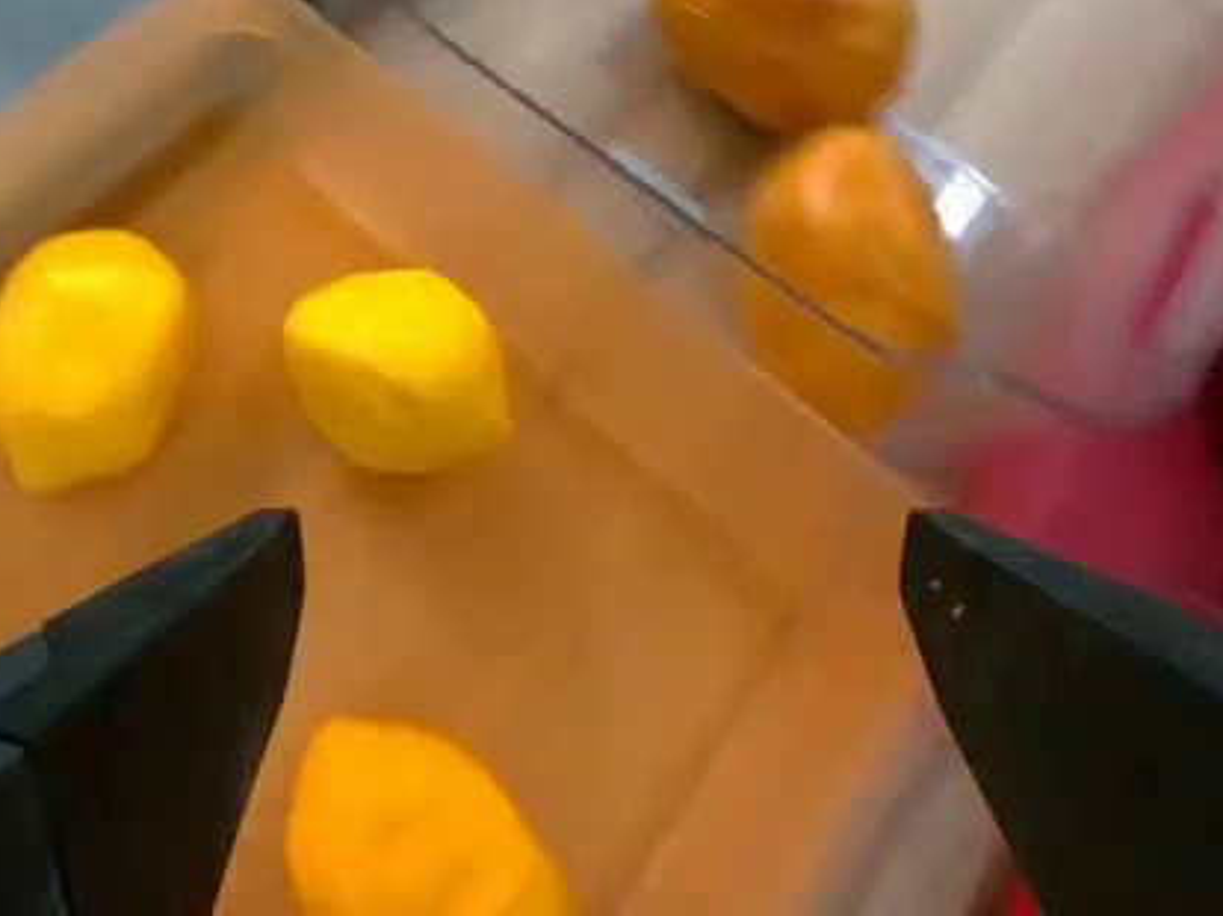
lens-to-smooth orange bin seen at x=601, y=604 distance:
27.7 cm
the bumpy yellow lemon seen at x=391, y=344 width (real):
5.4 cm
